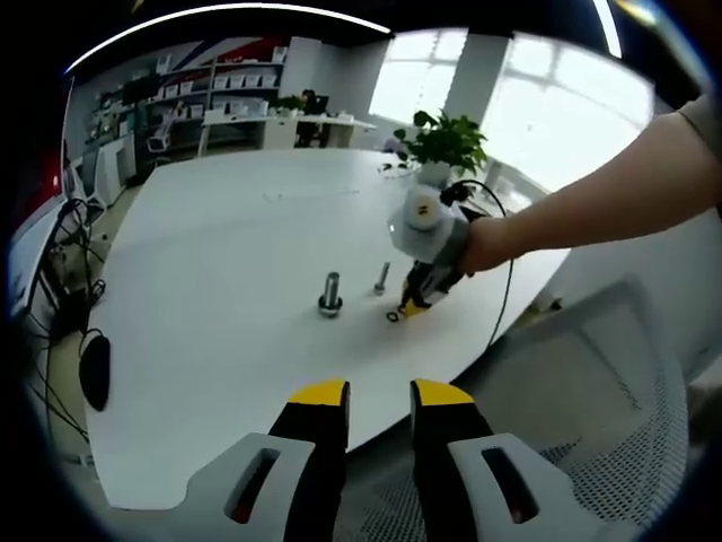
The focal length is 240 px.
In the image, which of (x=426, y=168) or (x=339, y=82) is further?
(x=339, y=82)

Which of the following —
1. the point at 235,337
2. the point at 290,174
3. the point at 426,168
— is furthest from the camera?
the point at 426,168

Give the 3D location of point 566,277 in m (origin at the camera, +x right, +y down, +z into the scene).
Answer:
(1.911, 0.017, 1.822)

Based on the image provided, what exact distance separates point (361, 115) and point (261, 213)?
15.448ft

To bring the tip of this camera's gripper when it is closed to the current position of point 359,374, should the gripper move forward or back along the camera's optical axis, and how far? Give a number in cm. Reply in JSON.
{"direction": "forward", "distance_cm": 15.7}

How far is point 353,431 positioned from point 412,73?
4572 millimetres

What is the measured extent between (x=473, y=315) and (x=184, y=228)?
0.641 m

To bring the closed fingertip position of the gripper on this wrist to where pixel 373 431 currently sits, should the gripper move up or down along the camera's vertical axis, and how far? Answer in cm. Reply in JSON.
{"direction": "down", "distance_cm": 12.5}

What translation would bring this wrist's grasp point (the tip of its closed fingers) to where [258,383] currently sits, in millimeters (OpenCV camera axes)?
(-134, 76, 113)

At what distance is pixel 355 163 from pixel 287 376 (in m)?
1.007

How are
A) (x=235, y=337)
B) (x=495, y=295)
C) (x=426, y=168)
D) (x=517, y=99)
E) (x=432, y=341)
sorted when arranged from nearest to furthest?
(x=235, y=337) → (x=432, y=341) → (x=495, y=295) → (x=426, y=168) → (x=517, y=99)

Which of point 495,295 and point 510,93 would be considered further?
point 510,93

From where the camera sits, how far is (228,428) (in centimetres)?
18.3

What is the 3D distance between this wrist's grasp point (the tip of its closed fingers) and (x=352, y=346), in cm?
19.5

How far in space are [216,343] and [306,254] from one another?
0.237 m

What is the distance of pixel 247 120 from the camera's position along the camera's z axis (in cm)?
215.6

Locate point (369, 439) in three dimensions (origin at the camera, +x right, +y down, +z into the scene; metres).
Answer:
(-0.006, 0.181, 0.219)

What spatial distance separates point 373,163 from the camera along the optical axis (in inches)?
43.44

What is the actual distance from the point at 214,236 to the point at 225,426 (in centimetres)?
37.8

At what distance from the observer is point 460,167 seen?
1011mm

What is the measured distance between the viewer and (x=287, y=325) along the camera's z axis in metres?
0.310

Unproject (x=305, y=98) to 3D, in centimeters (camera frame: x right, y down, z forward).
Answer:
(-112.5, -283.8, 295.8)

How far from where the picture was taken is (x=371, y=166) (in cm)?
103.0

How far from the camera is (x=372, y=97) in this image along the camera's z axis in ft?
12.226

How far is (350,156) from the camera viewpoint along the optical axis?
112.5 centimetres

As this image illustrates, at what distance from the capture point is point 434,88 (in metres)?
2.831

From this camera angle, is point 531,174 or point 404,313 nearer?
point 404,313
